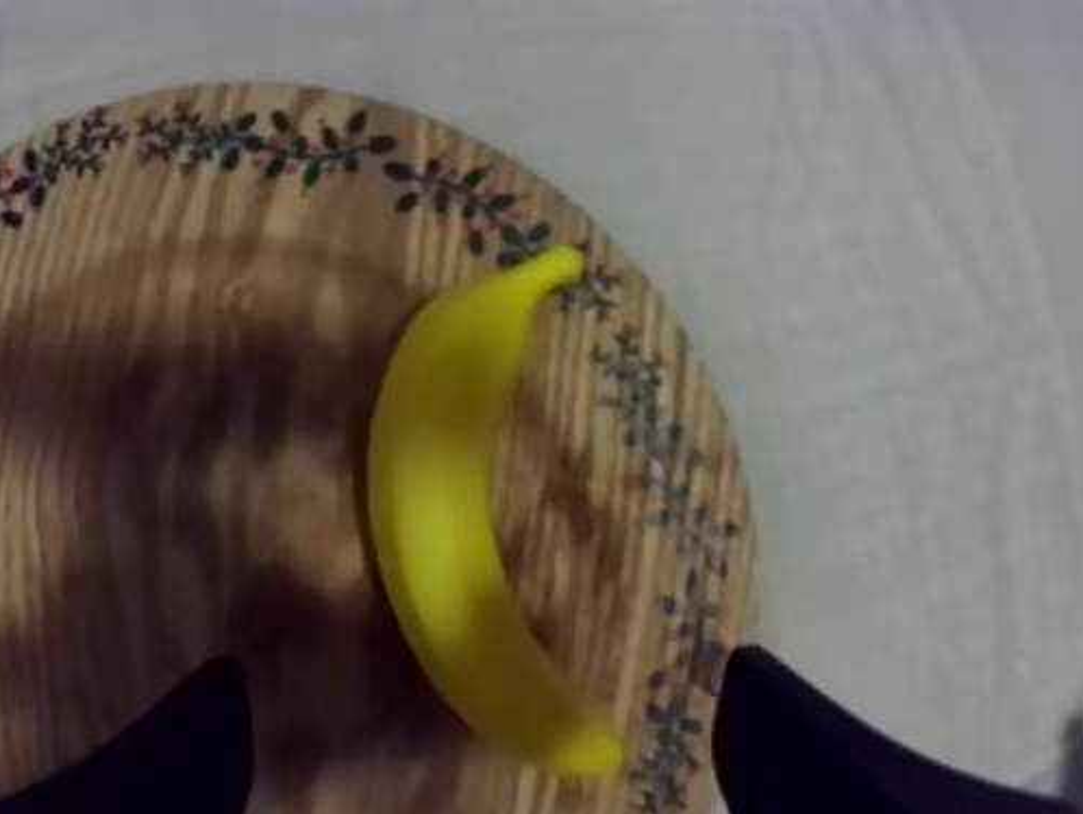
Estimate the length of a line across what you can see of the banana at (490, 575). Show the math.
Actual span ~ 13.4 cm
Opposite edges: (467, 284), (504, 748)
Apparent span = sqrt((504 - 467)**2 + (748 - 284)**2) = 465 px
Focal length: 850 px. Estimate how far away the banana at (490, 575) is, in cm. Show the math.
Depth = focal length * actual span / apparent span = 850 * 13.4 / 465 = 24.5 cm
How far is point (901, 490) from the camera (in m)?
0.28
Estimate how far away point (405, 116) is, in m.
0.26
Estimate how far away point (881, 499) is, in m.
0.27
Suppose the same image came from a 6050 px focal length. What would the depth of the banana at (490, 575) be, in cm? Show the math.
Depth = focal length * actual span / apparent span = 6050 * 13.4 / 465 = 174.3 cm
